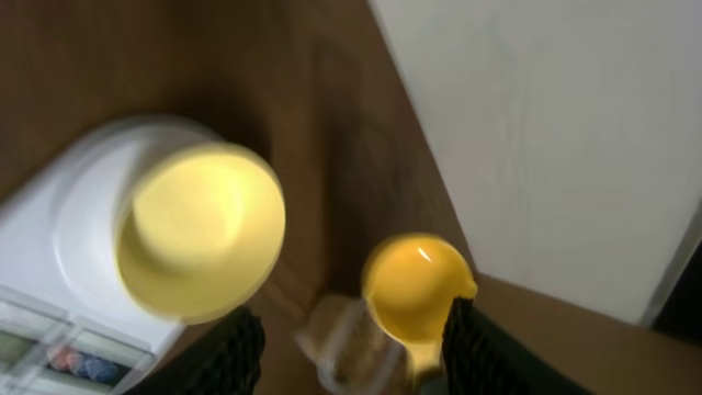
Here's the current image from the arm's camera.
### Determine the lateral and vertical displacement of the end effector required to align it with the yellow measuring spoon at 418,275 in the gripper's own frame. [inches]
1.6 inches right and 2.7 inches down

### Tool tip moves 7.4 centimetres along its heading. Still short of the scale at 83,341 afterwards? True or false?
true

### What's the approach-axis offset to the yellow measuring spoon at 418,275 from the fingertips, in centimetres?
roughly 10.7 centimetres

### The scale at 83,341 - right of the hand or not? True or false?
false

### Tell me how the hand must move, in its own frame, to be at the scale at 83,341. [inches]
7.6 inches left, 5.2 inches down and 4.3 inches forward

